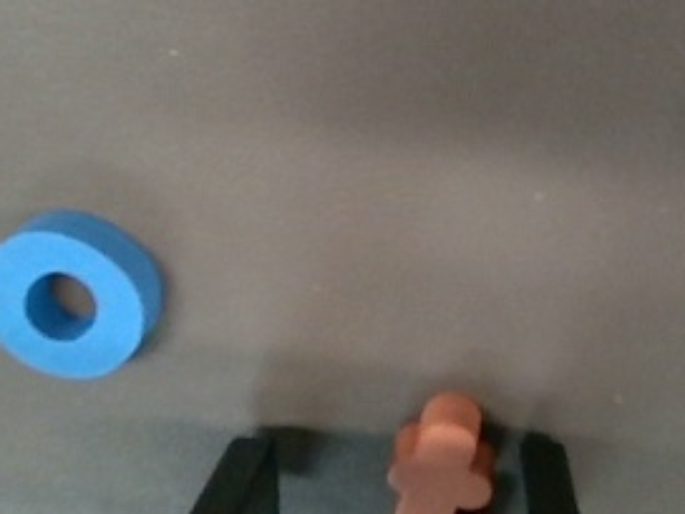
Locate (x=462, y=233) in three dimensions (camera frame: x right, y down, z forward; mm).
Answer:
(17, -4, 141)

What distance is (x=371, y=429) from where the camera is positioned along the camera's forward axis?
160 millimetres

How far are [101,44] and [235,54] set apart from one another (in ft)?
0.062

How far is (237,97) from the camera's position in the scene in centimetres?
13.8

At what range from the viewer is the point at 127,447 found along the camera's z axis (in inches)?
6.66

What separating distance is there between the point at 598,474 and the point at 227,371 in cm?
6.1

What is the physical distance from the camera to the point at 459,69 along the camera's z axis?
0.130 meters

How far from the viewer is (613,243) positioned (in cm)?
13.8

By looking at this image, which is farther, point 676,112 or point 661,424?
point 661,424

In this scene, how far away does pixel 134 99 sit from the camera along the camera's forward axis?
0.141 metres

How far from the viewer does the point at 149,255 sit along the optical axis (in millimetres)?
152

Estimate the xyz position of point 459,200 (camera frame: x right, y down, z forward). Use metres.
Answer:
(0.017, -0.008, 0.139)

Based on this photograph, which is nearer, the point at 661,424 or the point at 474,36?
the point at 474,36

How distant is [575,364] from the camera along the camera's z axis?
14.8cm

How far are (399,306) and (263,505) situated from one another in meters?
0.039

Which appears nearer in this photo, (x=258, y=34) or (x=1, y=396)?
(x=258, y=34)

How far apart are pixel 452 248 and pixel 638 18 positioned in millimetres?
43

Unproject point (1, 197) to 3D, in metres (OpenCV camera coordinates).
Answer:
(-0.050, -0.009, 0.152)

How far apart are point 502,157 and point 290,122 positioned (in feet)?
0.099

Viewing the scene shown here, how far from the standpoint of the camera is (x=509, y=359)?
0.491 feet

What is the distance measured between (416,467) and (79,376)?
0.053m
